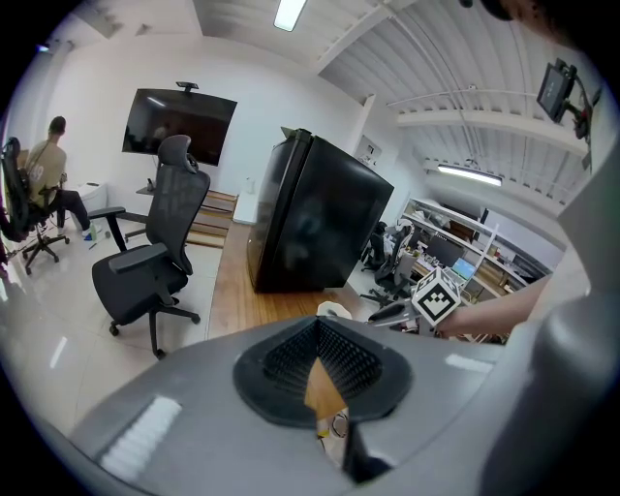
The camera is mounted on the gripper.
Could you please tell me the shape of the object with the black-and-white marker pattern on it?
A cube with cut corners
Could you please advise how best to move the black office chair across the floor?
Roll it gently on its casters
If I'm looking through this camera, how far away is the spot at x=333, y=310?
41.4 cm
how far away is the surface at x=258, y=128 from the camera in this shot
145.0 cm
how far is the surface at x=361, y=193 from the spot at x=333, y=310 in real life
36.5 cm
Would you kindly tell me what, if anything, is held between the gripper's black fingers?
Nothing clearly visible
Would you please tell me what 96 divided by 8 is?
12
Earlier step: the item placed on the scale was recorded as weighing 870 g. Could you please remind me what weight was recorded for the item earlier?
870 g
